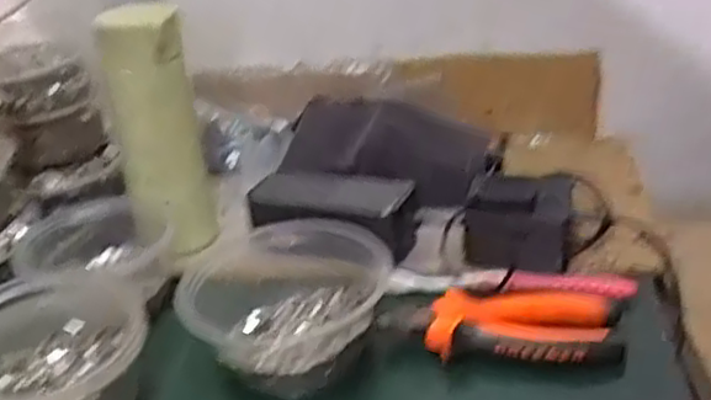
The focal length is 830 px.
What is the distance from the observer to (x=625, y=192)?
2.234ft

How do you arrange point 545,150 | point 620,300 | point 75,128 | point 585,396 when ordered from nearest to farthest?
point 585,396 → point 620,300 → point 75,128 → point 545,150

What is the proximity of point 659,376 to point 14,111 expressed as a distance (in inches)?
20.33

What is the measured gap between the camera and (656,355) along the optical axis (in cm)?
51.1

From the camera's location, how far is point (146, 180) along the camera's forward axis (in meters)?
0.653

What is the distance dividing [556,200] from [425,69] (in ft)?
0.741

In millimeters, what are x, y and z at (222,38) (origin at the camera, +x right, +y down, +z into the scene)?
(-149, -180, 925)

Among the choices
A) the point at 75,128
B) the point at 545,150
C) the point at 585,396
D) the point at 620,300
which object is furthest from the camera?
the point at 545,150

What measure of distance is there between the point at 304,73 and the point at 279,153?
0.087m

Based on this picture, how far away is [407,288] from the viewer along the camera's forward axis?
60.5 centimetres

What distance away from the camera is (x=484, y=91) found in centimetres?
79.1

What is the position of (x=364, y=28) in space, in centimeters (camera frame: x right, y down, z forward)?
(0.9, -18.2, 88.7)

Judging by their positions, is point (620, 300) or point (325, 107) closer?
point (620, 300)

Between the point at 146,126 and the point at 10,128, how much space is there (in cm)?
12.7

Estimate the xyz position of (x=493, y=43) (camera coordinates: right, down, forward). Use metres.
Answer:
(0.143, -0.162, 0.869)

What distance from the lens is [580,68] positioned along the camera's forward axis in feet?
2.452

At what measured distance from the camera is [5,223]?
65.2 centimetres

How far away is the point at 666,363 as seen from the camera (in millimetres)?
507

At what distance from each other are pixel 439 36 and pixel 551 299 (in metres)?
0.398

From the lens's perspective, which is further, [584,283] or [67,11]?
[67,11]

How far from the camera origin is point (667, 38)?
0.756 meters

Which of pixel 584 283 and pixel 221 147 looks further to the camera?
pixel 221 147
